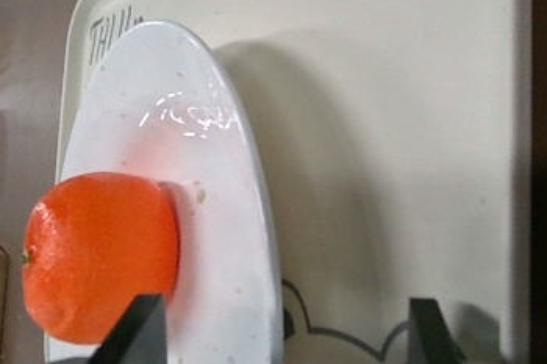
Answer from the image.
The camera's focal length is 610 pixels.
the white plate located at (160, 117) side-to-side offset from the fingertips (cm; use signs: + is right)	-6
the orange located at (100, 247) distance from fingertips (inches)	4
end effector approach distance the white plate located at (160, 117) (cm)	11
